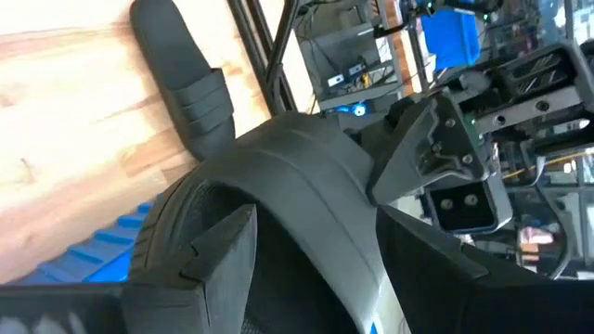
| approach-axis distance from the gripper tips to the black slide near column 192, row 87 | 36 centimetres |
